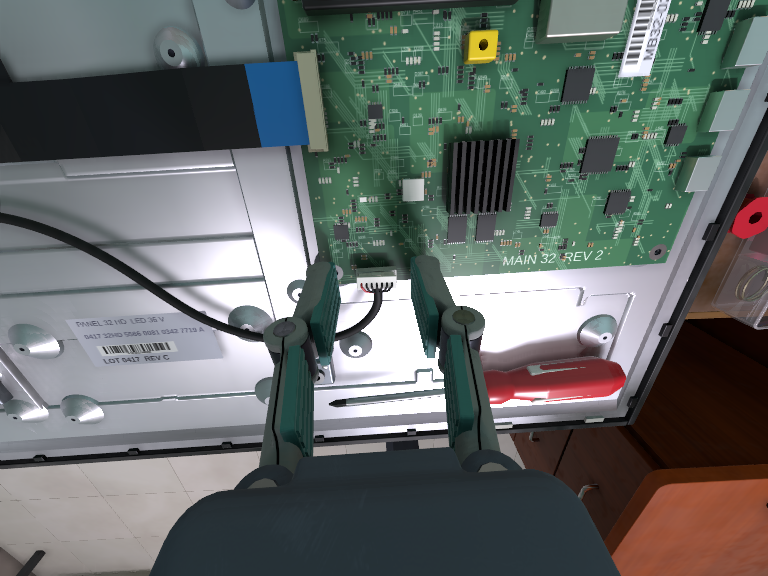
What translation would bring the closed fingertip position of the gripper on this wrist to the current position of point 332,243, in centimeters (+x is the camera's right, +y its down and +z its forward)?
(-2.2, -2.7, 1.2)

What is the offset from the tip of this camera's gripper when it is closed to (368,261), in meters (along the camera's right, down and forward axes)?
(-0.004, -0.018, 0.017)

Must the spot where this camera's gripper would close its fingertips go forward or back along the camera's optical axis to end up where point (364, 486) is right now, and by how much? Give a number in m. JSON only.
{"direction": "back", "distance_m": 0.085}

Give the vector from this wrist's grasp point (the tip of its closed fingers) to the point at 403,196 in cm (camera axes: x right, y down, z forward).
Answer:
(1.3, -4.7, 0.1)

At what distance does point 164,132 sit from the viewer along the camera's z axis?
124 millimetres

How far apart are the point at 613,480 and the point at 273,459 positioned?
28.31 inches

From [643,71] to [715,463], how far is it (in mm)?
641

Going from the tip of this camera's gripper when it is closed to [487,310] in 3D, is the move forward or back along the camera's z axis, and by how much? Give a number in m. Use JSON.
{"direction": "forward", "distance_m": 0.046}

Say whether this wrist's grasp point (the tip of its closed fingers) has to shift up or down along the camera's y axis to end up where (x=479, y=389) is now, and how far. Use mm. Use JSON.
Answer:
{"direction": "down", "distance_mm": 26}

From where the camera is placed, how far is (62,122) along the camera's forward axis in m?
0.126

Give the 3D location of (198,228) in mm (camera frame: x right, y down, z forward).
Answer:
(-97, -31, 152)

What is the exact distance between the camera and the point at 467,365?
3.40 inches

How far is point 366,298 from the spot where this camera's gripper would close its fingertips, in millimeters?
37

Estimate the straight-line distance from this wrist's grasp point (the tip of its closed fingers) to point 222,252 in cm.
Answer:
8.8

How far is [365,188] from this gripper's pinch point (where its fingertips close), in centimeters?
5.1

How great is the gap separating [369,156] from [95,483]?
206.1 cm

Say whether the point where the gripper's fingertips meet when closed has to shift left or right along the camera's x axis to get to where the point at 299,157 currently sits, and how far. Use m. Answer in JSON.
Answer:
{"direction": "left", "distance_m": 0.036}

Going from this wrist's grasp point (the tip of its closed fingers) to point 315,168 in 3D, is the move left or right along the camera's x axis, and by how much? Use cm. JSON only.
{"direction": "left", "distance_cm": 2.7}

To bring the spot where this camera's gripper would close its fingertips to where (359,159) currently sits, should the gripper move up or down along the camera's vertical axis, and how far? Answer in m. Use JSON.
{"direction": "up", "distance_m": 0.062}

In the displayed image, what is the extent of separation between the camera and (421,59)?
0.116m
